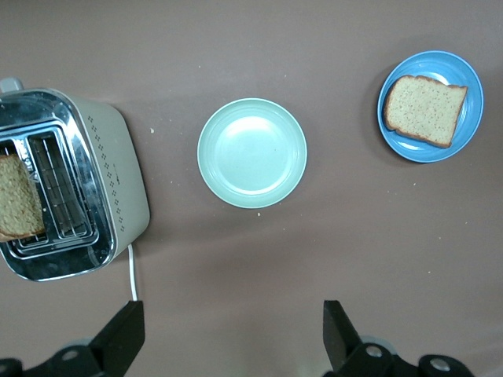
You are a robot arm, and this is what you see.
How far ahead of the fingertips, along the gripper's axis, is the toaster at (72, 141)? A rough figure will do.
About 23cm along the axis.

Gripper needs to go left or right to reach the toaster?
Confirmed: left.

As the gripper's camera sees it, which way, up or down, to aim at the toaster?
Up, in its own frame.

